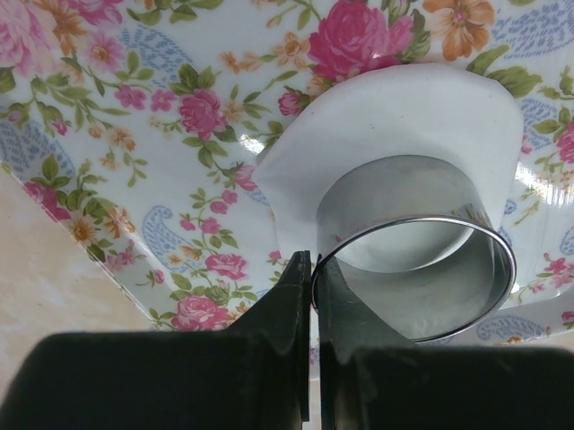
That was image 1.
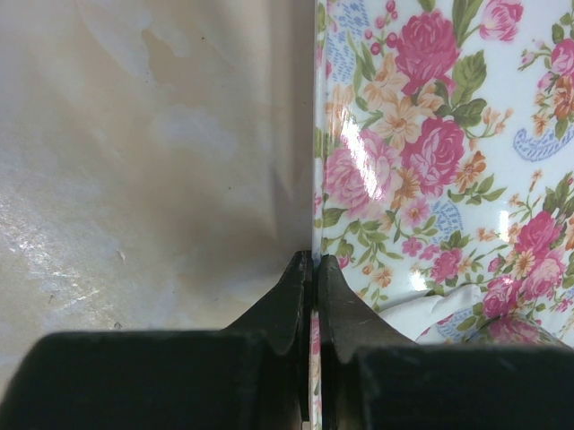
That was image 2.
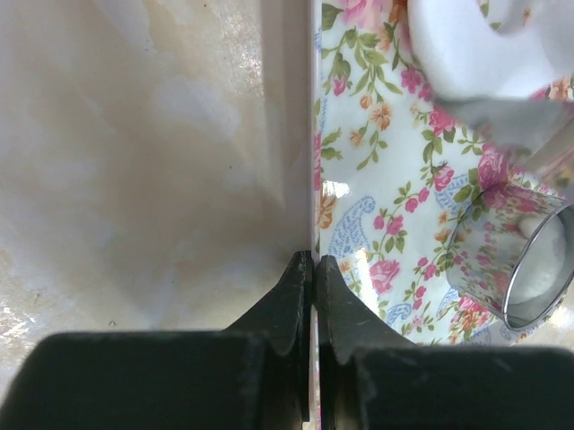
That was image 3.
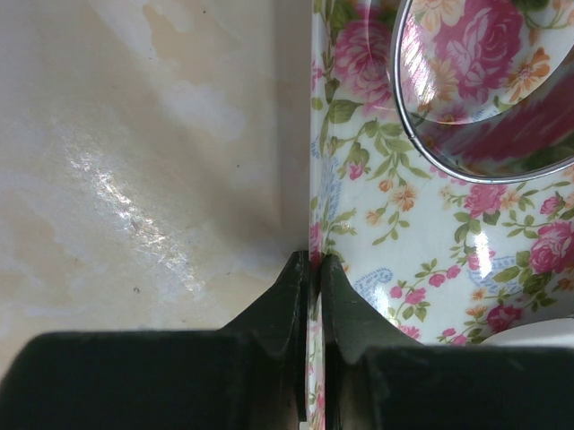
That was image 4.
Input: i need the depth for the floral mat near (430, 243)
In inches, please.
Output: I'd estimate 5.9 in.
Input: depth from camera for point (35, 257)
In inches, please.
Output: About 5.3 in.
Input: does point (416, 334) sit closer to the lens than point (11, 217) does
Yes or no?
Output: No.
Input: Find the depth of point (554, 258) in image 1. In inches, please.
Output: Maybe 6.9 in.
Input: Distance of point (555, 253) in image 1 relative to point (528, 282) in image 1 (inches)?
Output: Straight line: 0.8 in.
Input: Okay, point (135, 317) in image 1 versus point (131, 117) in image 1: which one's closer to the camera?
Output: Point (131, 117) in image 1, by the look of it.
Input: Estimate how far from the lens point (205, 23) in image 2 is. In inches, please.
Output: Around 4.3 in.
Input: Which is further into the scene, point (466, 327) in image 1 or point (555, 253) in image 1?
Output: Point (555, 253) in image 1, it's more distant.
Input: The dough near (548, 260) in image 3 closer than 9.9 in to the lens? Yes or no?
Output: Yes.
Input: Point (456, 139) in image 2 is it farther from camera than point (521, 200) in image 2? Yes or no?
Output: No.
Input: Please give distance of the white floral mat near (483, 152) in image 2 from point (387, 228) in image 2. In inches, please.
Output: My estimate is 2.1 in.
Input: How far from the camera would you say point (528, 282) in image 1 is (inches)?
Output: It's about 7.3 in away.
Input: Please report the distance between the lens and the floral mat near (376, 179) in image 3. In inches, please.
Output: That's 5.7 in.
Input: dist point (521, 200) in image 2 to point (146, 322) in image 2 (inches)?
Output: Straight line: 6.7 in.
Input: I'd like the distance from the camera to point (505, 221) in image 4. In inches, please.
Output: About 5.8 in.
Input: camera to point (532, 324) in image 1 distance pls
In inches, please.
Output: 7.5 in from the camera.
